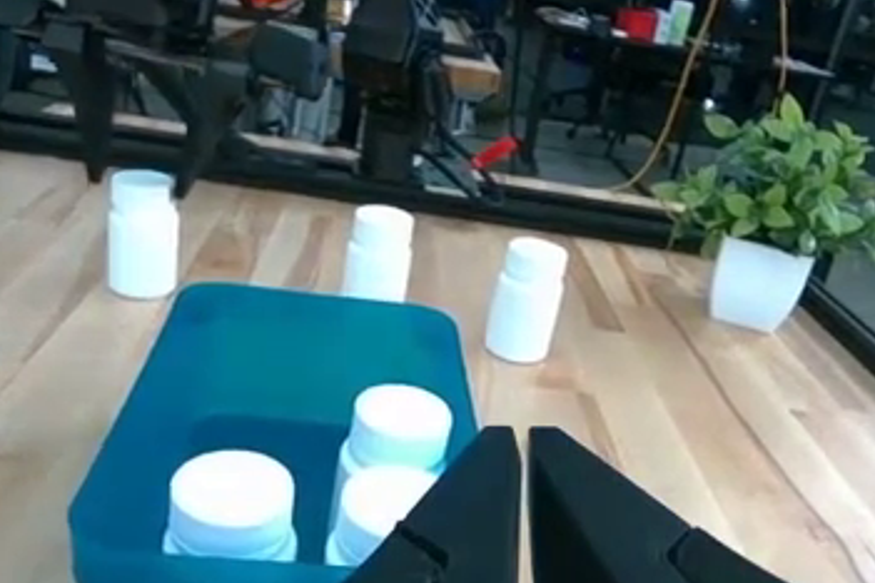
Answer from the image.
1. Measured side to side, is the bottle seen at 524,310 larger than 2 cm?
Yep.
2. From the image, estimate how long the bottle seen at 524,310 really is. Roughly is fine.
7 cm.
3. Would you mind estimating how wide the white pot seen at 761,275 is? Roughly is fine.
6 cm.
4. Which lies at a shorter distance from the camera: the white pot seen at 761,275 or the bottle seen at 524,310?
The bottle.
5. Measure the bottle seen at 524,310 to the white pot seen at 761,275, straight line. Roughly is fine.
21 cm.
